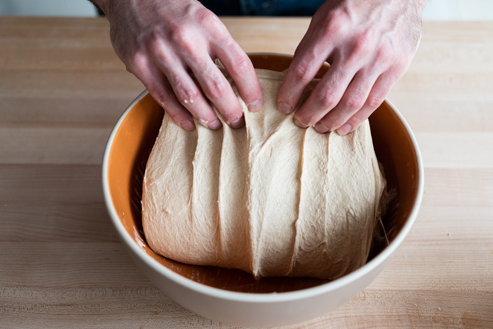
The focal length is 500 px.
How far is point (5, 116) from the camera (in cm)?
65.9
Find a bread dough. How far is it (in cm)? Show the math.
Pixel: (264, 193)
Endpoints: (144, 187), (378, 199)
Size in the image = √((378 − 144)² + (199 − 187)²) = 234 px
Actual size ≈ 22.1 cm
Depth = focal length × actual size / size in the image = 500 × 22.1 / 234 = 47.2 cm
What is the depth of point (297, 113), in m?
0.473
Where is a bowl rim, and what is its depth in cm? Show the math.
Pixel: (259, 296)
Endpoints: (117, 229), (400, 242)
Size in the image = √((400 − 117)² + (242 − 229)²) = 283 px
Actual size ≈ 22.1 cm
Depth = focal length × actual size / size in the image = 500 × 22.1 / 283 = 39.0 cm
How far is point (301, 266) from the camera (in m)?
0.470
